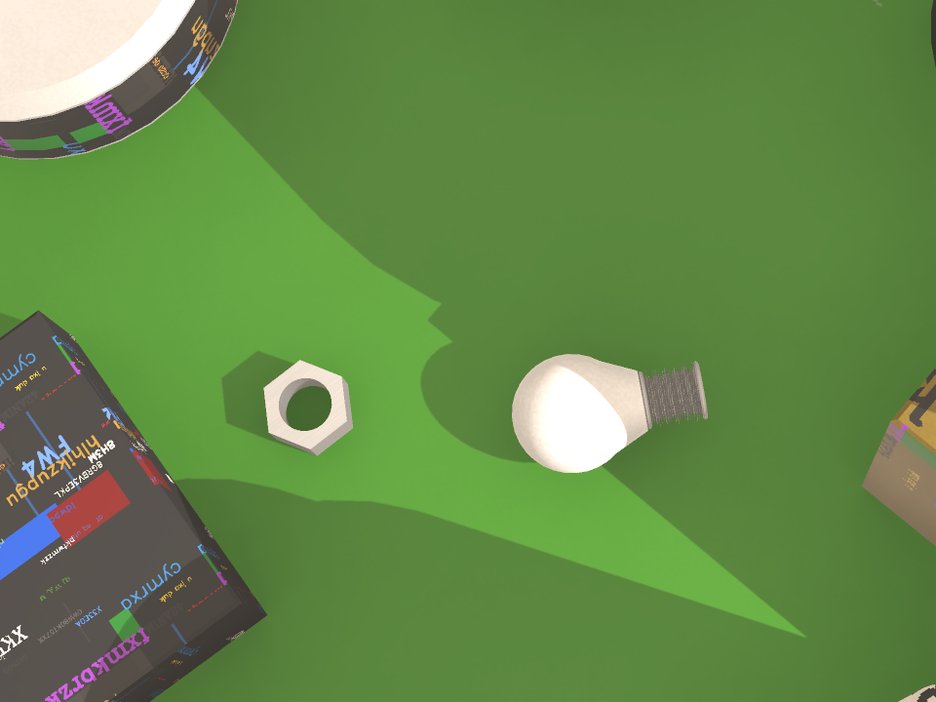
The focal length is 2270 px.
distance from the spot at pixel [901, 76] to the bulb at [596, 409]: 9.8 cm
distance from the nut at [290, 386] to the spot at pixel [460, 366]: 3.5 cm
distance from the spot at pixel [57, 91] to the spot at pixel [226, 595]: 10.5 cm
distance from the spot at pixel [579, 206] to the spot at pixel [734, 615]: 9.0 cm
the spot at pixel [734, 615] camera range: 44.8 cm
